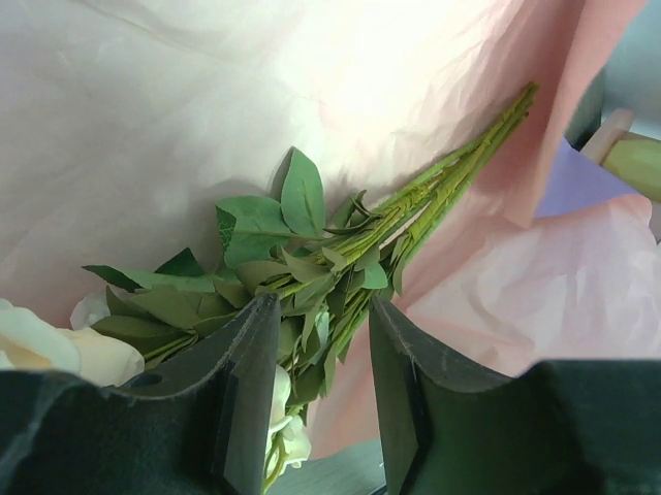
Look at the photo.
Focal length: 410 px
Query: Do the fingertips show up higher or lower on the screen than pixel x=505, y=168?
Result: In the frame, the fingertips appear lower than pixel x=505, y=168.
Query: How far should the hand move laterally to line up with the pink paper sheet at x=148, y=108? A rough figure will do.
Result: Close to 6 centimetres left.
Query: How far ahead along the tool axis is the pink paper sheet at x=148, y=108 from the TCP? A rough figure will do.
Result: 4 centimetres.
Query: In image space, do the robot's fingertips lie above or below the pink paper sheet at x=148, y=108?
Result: In the picture, the robot's fingertips are below the pink paper sheet at x=148, y=108.
